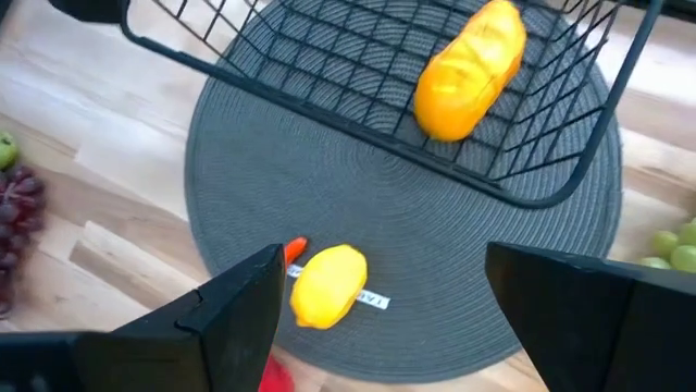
| sideways move to the pale green fruit near (666, 240) | Right 8in |
| claw tip to the basket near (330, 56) distance | 10in |
| the pale green fruit near (666, 240) forward distance from tips along the gripper's axis | 5in |
